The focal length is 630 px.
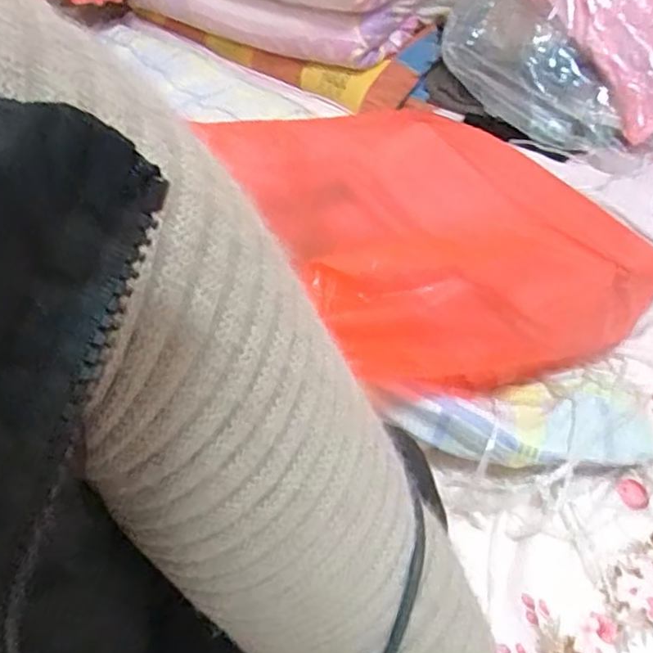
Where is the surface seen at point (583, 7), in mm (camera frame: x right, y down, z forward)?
(368, -458, 885)

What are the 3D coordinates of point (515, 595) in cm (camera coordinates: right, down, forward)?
(14.8, 21.1, 49.4)

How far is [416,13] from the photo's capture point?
1059 mm

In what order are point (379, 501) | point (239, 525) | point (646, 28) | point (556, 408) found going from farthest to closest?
point (646, 28), point (556, 408), point (379, 501), point (239, 525)

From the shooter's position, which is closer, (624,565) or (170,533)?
(170,533)

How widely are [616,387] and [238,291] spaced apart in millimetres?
508

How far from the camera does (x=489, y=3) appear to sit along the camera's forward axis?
94.6 cm

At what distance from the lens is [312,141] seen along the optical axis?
741mm

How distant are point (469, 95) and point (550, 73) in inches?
5.27

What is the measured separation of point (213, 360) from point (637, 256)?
0.573 metres

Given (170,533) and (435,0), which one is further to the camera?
(435,0)

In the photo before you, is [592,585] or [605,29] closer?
[592,585]

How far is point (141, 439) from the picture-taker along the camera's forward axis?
0.168 metres

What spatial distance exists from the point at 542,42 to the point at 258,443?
918 millimetres

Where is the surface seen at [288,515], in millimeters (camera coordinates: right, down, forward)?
(-12, 60, 203)

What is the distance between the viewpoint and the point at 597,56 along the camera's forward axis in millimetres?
868

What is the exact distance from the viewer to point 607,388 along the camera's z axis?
57.5cm

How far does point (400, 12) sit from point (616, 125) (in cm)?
40.7

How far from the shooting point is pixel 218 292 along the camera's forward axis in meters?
0.164

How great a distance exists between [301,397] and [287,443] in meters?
0.015

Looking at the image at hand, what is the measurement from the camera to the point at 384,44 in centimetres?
101.9

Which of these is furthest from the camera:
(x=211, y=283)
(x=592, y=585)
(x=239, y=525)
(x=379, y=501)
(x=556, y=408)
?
(x=556, y=408)

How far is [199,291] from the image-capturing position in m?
0.159
